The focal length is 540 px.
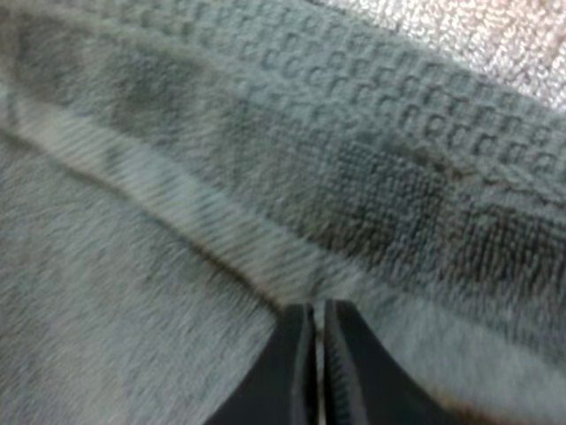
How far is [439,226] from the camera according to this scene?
0.115 m

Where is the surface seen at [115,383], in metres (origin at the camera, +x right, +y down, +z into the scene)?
(-0.049, 0.046, 0.154)

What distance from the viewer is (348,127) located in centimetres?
11.9

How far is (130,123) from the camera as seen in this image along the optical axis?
145 mm

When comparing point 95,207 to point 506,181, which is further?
point 95,207

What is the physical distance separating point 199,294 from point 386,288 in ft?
0.166

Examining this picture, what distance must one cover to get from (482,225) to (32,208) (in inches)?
5.03

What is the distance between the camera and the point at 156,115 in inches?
5.58

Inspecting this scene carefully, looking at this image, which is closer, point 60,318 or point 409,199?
point 409,199

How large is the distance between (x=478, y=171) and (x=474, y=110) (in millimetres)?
13

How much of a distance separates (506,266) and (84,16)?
125mm

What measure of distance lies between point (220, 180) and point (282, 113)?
2.3cm

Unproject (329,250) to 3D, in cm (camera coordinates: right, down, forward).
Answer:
(0.9, 0.7, 12.4)

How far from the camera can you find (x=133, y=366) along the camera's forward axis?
0.151 m

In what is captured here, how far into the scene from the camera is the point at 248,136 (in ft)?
0.423

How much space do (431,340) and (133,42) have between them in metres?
0.104

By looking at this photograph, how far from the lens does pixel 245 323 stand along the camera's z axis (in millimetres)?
137

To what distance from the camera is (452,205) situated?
0.369 ft

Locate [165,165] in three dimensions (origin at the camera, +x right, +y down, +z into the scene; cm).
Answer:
(-3.2, -1.5, 14.1)

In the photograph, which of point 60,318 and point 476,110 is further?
point 60,318

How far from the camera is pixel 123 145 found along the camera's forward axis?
14.6 centimetres
